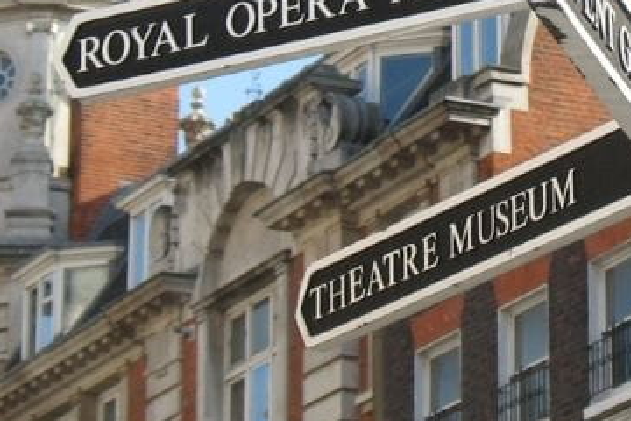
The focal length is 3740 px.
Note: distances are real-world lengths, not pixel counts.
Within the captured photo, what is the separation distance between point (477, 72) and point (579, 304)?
415 centimetres

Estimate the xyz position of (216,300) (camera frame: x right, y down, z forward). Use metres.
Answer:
(-1.20, 1.09, 45.22)

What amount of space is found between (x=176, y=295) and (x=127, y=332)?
1970mm

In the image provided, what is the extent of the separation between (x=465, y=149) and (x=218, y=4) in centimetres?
2899

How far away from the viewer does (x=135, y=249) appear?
162ft

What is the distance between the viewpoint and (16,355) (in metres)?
55.5

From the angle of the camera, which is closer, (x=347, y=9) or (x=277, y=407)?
(x=347, y=9)

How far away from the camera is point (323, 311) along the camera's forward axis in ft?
35.6

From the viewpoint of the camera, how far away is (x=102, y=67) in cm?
1023

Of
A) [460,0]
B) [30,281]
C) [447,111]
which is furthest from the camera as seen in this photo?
[30,281]

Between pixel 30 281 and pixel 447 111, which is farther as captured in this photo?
pixel 30 281

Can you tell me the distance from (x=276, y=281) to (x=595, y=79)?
3549 cm

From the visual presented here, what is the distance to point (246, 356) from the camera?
4446 centimetres

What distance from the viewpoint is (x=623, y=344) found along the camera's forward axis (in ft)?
114

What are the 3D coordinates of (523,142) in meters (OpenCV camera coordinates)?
(2.16, -0.70, 38.99)

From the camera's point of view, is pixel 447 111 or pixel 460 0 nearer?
pixel 460 0

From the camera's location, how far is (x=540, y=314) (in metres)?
37.3

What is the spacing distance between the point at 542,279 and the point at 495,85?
2.94 meters

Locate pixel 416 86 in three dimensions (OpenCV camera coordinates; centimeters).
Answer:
(116, -142, 4307)

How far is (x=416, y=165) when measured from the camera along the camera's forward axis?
3999 cm

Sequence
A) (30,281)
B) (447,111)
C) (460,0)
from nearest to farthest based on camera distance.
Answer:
(460,0)
(447,111)
(30,281)

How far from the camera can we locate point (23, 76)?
60751mm

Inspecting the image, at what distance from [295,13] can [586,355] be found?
25.9 metres
